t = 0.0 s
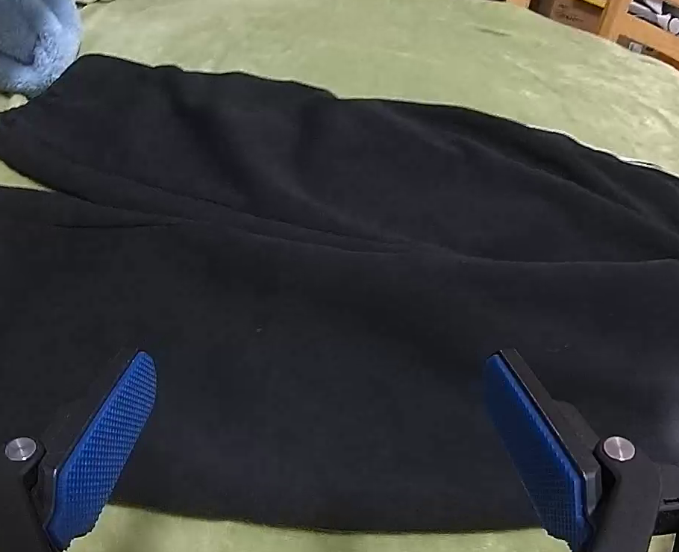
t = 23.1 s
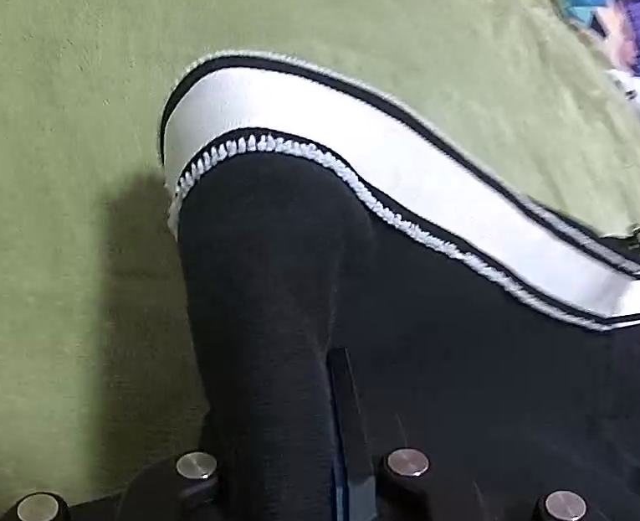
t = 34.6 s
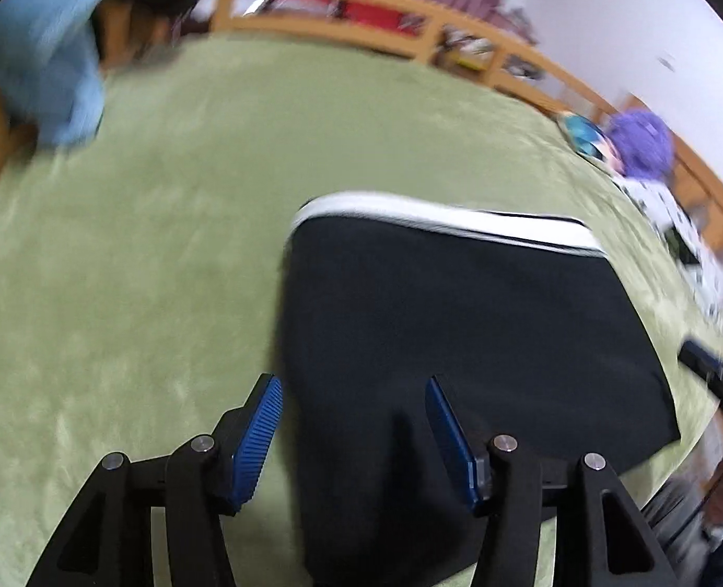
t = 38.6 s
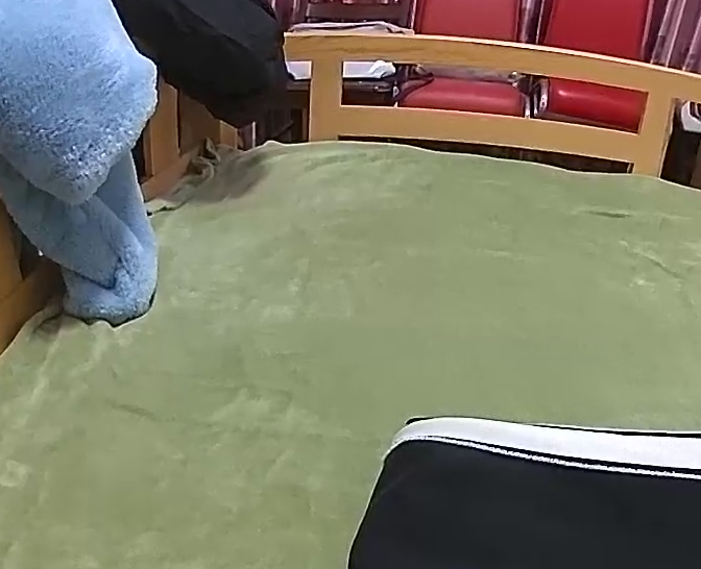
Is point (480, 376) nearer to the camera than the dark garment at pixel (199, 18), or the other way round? point (480, 376)
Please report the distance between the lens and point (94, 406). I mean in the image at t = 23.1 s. 0.142 m
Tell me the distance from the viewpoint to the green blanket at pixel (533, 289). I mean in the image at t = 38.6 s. 0.788 m
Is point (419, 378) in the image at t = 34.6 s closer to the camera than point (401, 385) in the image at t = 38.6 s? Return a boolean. true
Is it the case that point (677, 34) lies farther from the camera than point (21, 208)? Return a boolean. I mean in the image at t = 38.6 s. true
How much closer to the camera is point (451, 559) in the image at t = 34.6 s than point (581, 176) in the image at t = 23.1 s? 0.395 m
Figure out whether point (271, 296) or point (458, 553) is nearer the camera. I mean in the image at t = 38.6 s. point (458, 553)
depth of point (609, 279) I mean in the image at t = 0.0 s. 0.310 m
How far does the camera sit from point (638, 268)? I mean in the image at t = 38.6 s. 0.853 m
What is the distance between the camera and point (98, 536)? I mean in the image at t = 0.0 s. 0.185 m
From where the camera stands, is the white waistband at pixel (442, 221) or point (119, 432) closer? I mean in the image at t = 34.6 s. point (119, 432)
